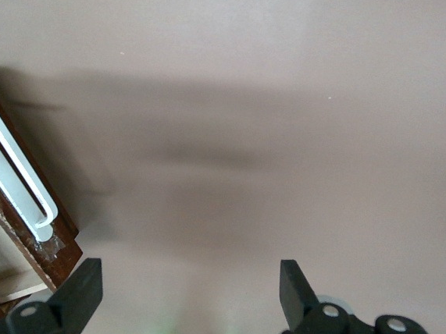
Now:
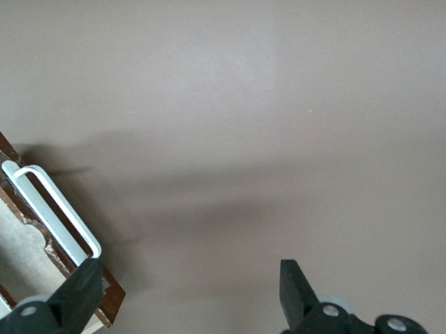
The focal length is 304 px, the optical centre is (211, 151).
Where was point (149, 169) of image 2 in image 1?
[132, 123]
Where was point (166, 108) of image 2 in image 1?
[163, 57]
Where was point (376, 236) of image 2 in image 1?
[358, 242]
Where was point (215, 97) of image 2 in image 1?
[224, 57]
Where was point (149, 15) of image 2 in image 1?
out of view
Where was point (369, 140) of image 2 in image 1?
[386, 146]
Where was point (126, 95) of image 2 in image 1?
[117, 31]
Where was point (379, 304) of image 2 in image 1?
[339, 301]
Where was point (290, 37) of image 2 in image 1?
[334, 1]
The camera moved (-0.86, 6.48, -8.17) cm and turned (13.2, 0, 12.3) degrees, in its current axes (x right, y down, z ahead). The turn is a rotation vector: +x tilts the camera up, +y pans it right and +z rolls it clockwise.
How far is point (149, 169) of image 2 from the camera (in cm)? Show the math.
In image 1: (132, 123)
Lens distortion: small
Corrected for the turn = (132, 123) rotated by (-13.2, 0, -12.3) degrees = (134, 211)
Disparity in y = 211 - 169 = 42 px
Pixels from centre = 211 - 151 = 60 px
Depth = (focal length × move down - pixels from centre × move ahead) / disparity = (304 × 6.48 - 60 × (-8.17)) / 42 = (1969.92 - (-490.2)) / 42 = 2460.12 / 42 = 58.6 cm
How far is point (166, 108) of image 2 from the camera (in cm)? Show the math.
In image 1: (163, 57)
Lens distortion: small
Corrected for the turn = (163, 57) rotated by (-13.2, 0, -12.3) degrees = (154, 141)
Disparity in y = 141 - 108 = 33 px
Pixels from centre = 141 - 151 = -10 px
Depth = (focal length × move down - pixels from centre × move ahead) / disparity = (304 × 6.48 - (-10) × (-8.17)) / 33 = (1969.92 - 81.7) / 33 = 1888.22 / 33 = 57.2 cm
